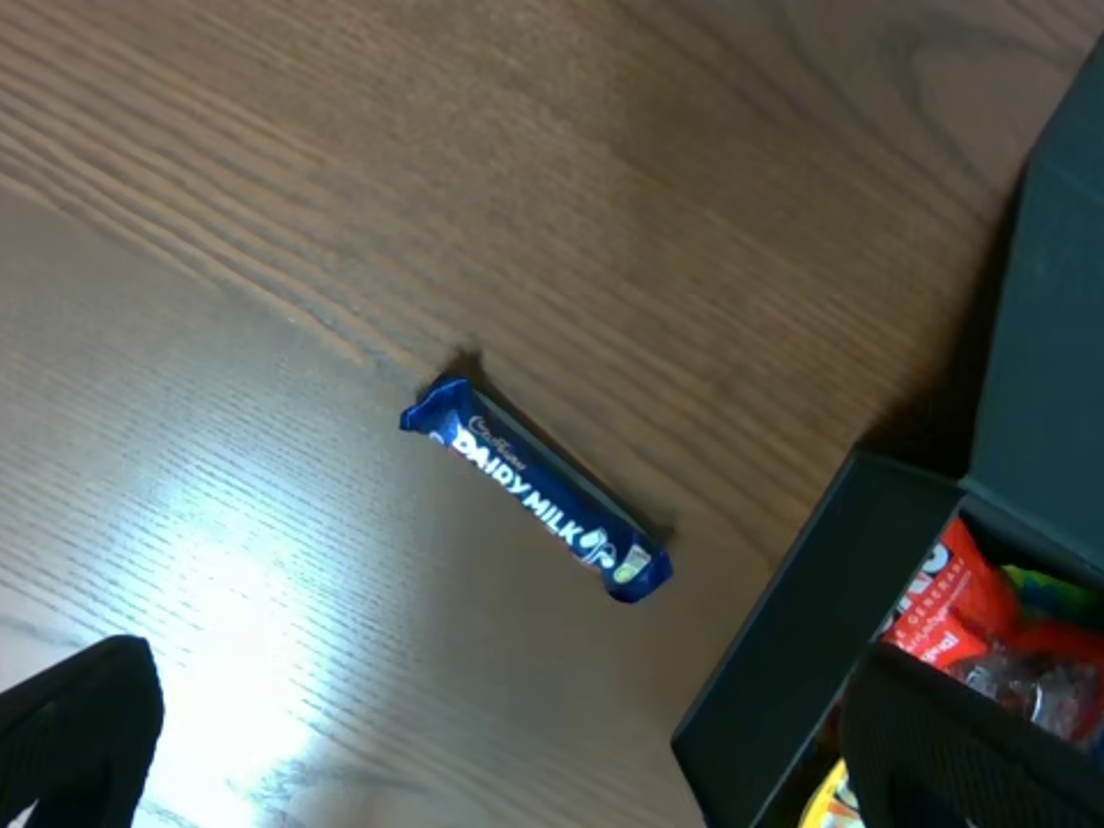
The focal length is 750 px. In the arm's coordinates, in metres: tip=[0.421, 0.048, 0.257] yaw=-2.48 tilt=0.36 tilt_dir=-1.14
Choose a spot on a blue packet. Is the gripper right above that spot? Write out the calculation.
Blue packet: at (456, 415)
Spot straight below the gripper: (446, 432)
Gap right in the image ~ 0.005 m
Gap up in the image ~ 0.008 m
Image right, in the arm's axes = (cos(yaw), sin(yaw)) = (cos(-2.48), sin(-2.48)) = (-0.789, -0.614)
Image up, in the arm's axes = (-sin(yaw), cos(yaw)) = (0.614, -0.789)
Move = gap right * image right + gap up * image up = 0.005 * (-0.789, -0.614) + 0.008 * (0.614, -0.789) = (0.001, -0.009) m
Goal = tip + move = (0.421, 0.048) + (0.001, -0.009) = (0.422, 0.039) m
Distance to move = sqrt(0.001**2 + (-0.009)**2) = 0.009 m
Lined up (within 0.02 m)? 0.009 < 0.02, so yes
